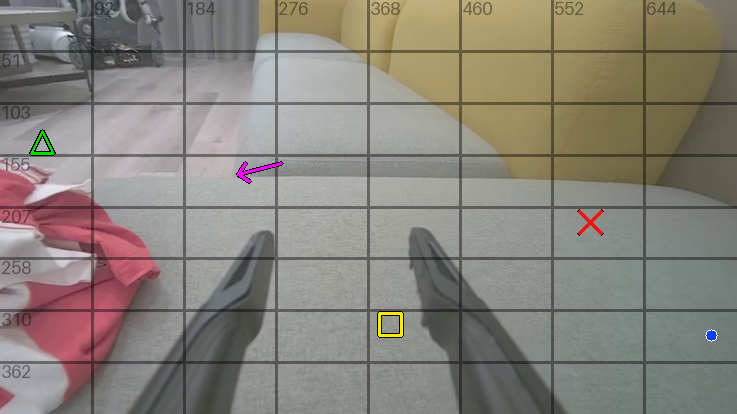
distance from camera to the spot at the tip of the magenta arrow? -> Along the camera's viewing axis, the spot at the tip of the magenta arrow is 65 centimeters out.
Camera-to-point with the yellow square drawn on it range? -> The range from the camera to the point with the yellow square drawn on it is 25 centimeters.
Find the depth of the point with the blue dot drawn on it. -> Looking through the camera, the point with the blue dot drawn on it is about 29 centimeters away.
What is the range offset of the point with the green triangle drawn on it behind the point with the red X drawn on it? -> The extra depth of the point with the green triangle drawn on it over the point with the red X drawn on it is 83 centimeters.
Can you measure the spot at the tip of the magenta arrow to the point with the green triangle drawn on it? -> The distance from the spot at the tip of the magenta arrow to the point with the green triangle drawn on it is 126 centimeters.
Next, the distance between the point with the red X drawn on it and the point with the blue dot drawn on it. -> Measured point to point, the point with the red X drawn on it and the point with the blue dot drawn on it are 16 centimeters apart.
